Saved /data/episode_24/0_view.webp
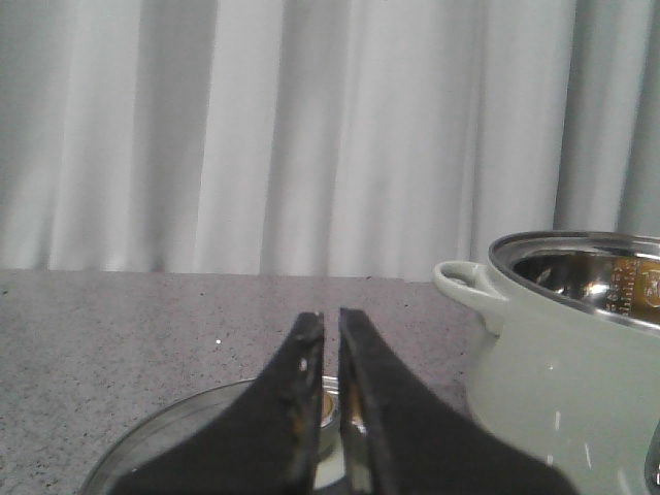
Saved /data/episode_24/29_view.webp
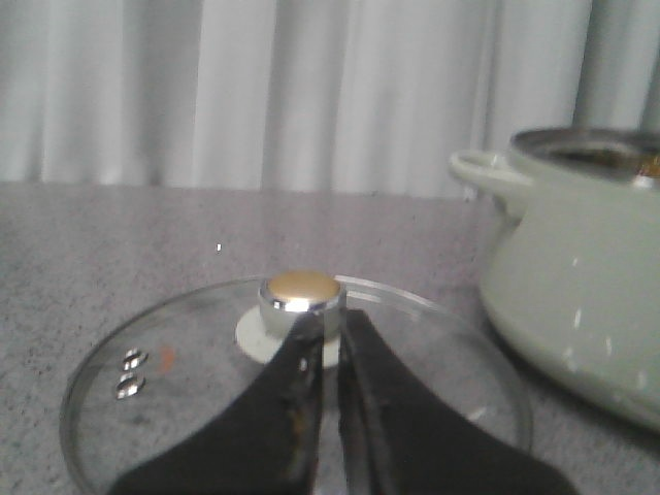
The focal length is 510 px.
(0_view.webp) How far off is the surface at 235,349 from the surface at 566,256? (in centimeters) Close to 31.1 centimeters.
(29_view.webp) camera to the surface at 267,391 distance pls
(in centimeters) It's about 7.8 centimeters away.
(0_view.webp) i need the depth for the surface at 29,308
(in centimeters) Roughly 56.1 centimeters from the viewpoint.
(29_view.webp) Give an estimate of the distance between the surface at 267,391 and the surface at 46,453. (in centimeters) Around 21.6 centimeters, point to point.
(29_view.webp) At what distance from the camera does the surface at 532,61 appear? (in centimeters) Roughly 65.0 centimeters.
